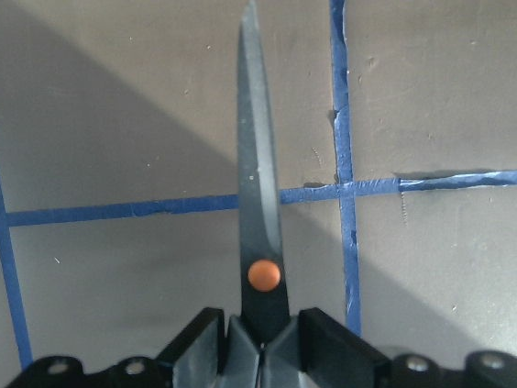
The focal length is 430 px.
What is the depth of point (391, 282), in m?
0.301
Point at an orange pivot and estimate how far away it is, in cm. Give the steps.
Pixel: (263, 272)
Edge pixels: (253, 287), (275, 264)
Apparent span = √((275 − 253)² + (287 − 264)²) = 32 px
Physical span ≈ 1.1 cm
Distance from the camera = focal length × physical span ÷ apparent span = 430 × 1.1 ÷ 32 = 14.8 cm
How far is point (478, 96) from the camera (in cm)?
27.9
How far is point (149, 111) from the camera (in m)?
0.282
